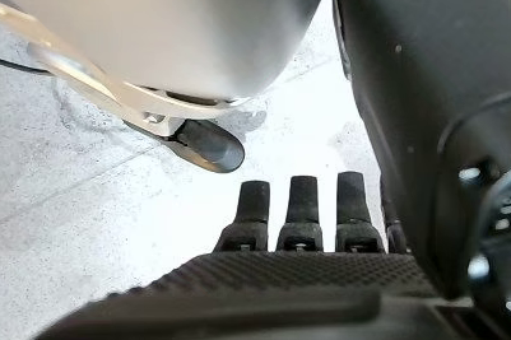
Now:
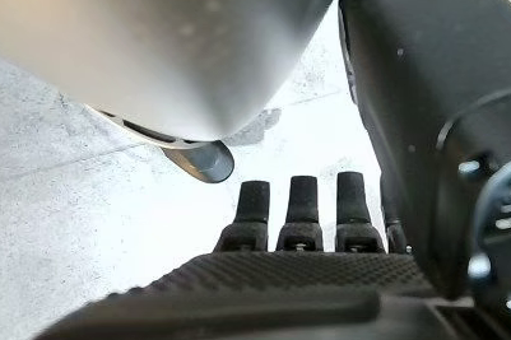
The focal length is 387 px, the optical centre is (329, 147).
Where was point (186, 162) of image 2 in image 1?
[197, 156]
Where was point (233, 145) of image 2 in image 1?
[240, 132]
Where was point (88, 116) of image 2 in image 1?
[92, 130]
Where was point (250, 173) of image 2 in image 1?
[261, 156]
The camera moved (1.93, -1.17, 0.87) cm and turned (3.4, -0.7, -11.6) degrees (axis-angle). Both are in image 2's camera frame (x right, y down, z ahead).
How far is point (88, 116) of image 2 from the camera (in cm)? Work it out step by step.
Same point in image 1: (92, 130)
Lens distortion: small
Without the rotation = (92, 130) rotated by (-3.4, 0.7, 11.6) degrees = (105, 107)
Parallax in x = 105 - 88 = 17 px
Pixels from centre = 105 - 329 = -224 px
Depth = (focal length * move right - pixels from centre * move ahead) / parallax = (387 * 1.93 - (-224) * 0.87) / 17 = (746.91 - (-194.88)) / 17 = 941.79 / 17 = 55.4 cm
